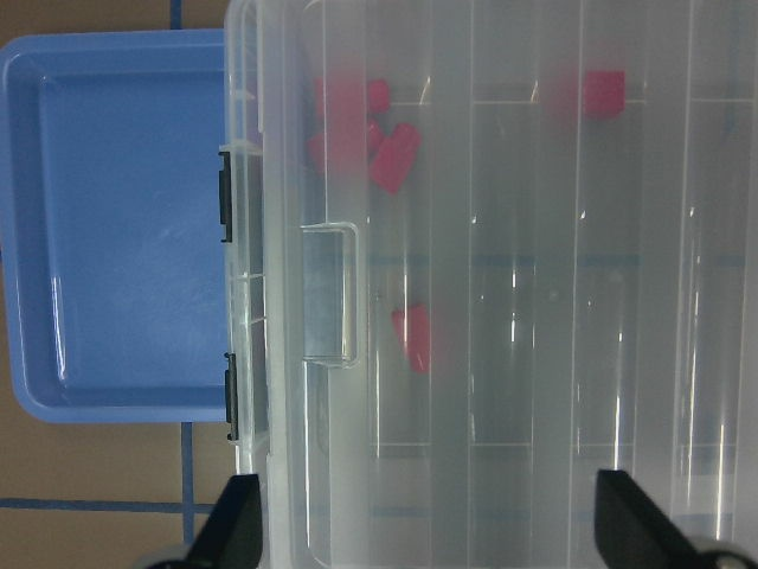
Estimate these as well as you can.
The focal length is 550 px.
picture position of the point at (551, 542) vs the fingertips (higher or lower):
lower
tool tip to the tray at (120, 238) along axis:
340 millimetres
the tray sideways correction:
250 millimetres left
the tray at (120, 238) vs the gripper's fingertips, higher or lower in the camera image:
higher
